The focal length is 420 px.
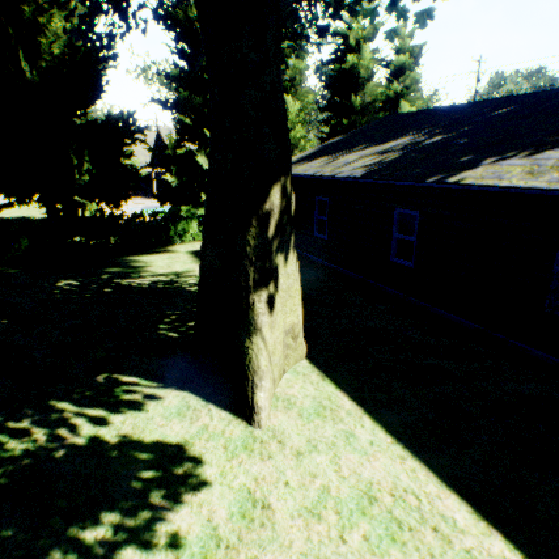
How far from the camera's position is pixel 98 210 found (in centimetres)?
2585

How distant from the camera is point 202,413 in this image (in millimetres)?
7137

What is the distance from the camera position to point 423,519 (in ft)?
16.4

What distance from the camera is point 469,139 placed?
11823 mm

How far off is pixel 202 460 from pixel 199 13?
695 centimetres

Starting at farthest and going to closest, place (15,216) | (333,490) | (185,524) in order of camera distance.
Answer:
1. (15,216)
2. (333,490)
3. (185,524)

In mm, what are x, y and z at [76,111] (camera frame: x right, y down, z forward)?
(-11914, -9665, 24729)

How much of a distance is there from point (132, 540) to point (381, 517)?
3.01m

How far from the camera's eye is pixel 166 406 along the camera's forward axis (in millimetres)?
7327

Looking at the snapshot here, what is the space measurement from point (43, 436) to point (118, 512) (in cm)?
236

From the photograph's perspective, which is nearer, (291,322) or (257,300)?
(257,300)

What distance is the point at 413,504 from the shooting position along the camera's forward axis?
5210 millimetres

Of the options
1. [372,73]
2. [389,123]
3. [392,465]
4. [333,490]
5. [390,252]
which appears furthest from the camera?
[372,73]

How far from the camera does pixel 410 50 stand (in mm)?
29598

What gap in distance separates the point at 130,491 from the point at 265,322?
345cm

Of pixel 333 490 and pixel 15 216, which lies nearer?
pixel 333 490

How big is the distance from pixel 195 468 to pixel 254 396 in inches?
62.1

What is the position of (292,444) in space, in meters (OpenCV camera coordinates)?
(0.19, 2.58, 6.34)

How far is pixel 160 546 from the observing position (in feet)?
14.8

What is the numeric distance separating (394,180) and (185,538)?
30.0 ft

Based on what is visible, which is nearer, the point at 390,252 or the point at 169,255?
the point at 390,252

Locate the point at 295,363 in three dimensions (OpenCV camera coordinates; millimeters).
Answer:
(314, 1824, 8868)

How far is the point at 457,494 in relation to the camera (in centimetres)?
540
